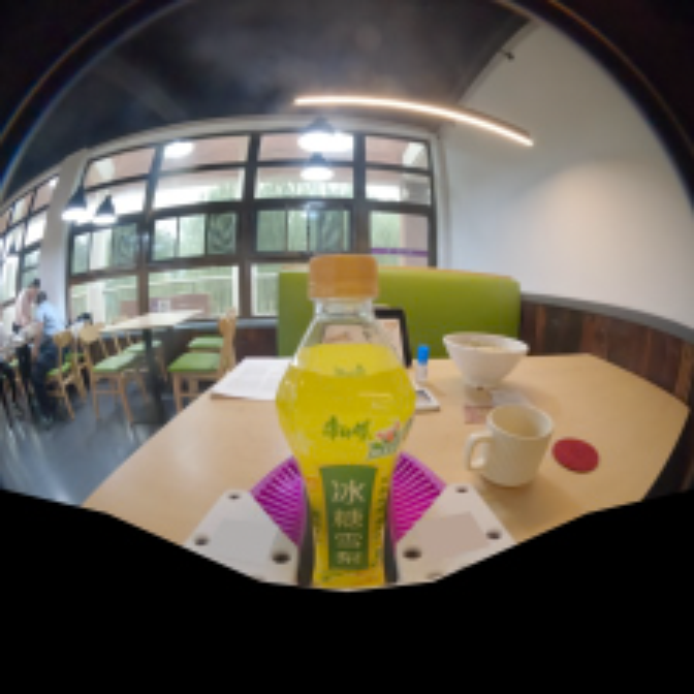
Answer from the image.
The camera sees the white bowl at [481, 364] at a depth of 0.50m.
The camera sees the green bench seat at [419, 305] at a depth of 1.28m.
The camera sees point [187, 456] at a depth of 0.29m.
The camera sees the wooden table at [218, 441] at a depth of 0.34m.
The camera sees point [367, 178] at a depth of 2.90m.
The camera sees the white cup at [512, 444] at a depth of 0.22m.
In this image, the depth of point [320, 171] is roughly 2.16m.
